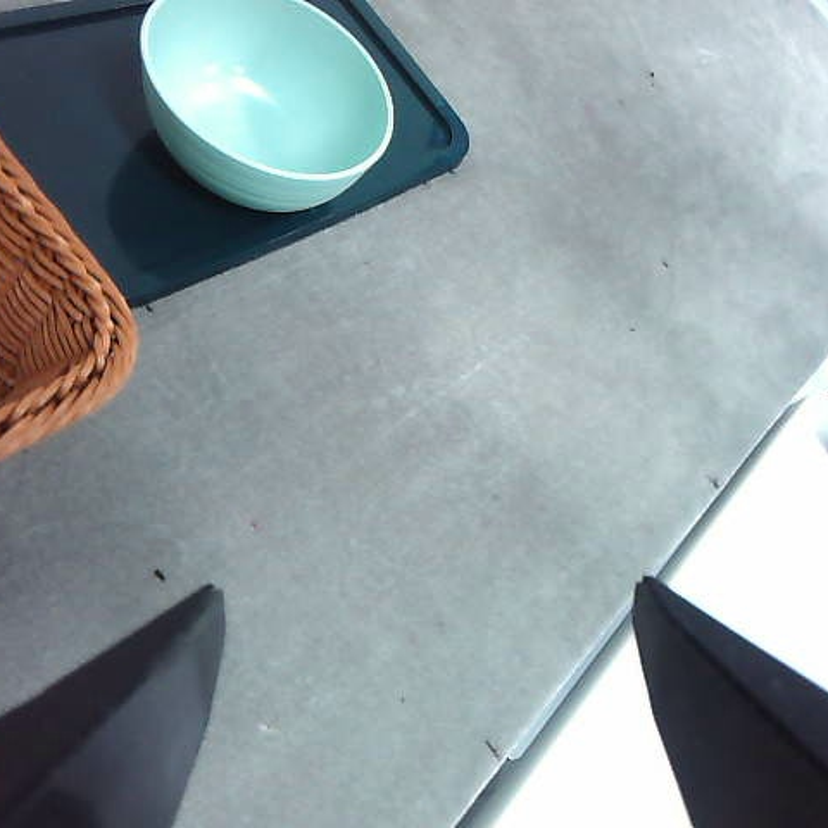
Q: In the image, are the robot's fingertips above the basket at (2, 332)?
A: no
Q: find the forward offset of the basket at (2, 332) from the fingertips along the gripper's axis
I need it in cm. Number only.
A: 19.3
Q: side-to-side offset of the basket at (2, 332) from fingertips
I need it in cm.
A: left by 16.8
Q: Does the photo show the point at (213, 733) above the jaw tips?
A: no
